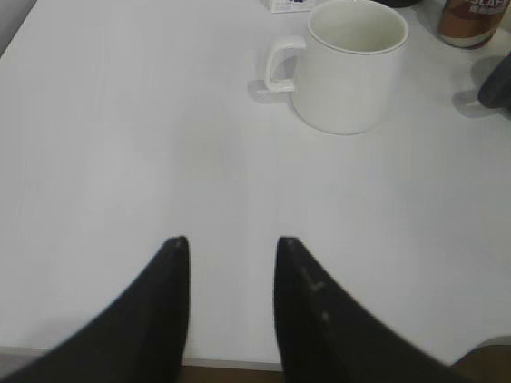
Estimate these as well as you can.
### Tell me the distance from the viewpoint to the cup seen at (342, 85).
36.2 cm.

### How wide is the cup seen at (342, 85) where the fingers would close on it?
9.9 cm.

